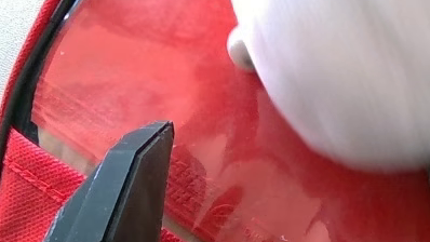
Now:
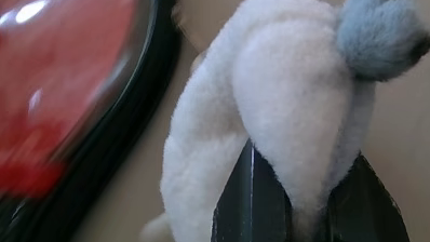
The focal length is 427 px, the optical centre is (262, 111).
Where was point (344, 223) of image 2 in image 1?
on the gripper
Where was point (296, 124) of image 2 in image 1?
out of view
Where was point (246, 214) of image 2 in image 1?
on the gripper
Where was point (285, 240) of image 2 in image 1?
on the gripper
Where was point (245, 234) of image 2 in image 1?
on the gripper
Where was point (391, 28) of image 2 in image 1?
out of view
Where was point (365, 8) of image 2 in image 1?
out of view
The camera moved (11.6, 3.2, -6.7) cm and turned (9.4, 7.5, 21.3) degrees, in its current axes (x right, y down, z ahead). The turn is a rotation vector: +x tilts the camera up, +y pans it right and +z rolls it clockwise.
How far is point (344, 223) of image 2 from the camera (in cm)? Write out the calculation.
In image 1: it moves with the camera, so can't triangulate
Estimated depth ≈ 8.7 cm
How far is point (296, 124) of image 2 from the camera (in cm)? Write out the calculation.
In image 1: out of view, so can't triangulate
Estimated depth ≈ 9.7 cm
